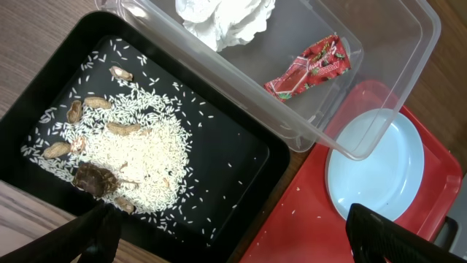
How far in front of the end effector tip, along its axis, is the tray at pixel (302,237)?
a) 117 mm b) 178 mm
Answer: b) 178 mm
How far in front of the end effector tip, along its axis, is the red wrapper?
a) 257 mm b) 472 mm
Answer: a) 257 mm
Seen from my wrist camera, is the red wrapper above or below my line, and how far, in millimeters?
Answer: Up by 16 mm.
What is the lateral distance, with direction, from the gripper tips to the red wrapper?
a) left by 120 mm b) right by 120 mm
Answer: b) right by 120 mm
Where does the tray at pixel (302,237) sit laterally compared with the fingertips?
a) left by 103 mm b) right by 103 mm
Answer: b) right by 103 mm
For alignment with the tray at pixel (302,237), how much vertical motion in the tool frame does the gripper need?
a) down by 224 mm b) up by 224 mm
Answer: a) down by 224 mm
